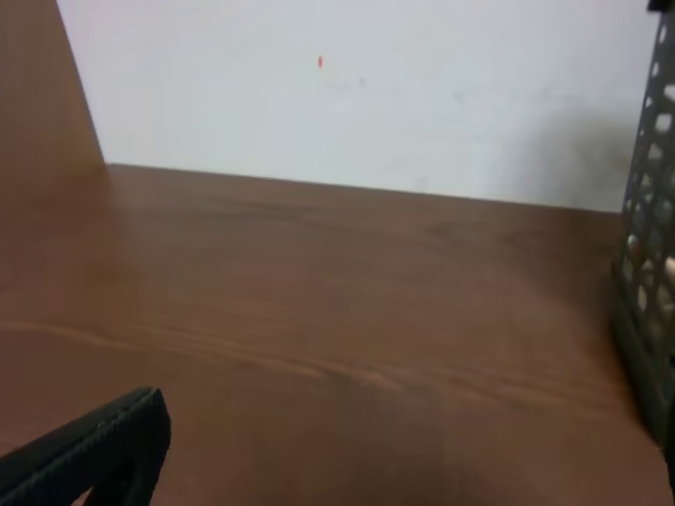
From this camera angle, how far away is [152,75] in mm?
649

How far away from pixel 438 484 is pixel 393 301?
18.4cm

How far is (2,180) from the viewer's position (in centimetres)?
58.7

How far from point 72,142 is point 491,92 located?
575 millimetres

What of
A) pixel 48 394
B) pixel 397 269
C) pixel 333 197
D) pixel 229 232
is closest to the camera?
pixel 48 394

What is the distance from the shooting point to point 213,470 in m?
0.296

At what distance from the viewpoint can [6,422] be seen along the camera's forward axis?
0.335 metres

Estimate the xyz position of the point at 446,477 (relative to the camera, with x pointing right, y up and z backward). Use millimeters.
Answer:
(69, -142, -282)

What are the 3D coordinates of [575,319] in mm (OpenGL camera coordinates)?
(221, -62, -401)

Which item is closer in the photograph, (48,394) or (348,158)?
(48,394)

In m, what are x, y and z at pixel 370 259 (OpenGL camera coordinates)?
(0.037, -0.007, -0.495)

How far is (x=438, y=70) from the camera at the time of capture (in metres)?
0.546

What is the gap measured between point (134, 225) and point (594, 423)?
522mm

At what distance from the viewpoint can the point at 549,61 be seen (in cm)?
50.8

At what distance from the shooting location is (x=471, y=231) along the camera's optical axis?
54.3 cm

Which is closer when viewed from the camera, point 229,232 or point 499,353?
point 499,353

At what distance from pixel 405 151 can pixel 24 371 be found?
466 mm

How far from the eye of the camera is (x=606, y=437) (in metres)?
0.298

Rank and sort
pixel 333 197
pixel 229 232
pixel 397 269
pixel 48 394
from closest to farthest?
1. pixel 48 394
2. pixel 397 269
3. pixel 229 232
4. pixel 333 197

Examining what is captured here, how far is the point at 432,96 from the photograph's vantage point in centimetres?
56.3

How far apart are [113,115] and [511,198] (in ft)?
1.915

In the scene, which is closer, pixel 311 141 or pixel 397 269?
pixel 397 269

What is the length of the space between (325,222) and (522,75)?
0.295 metres
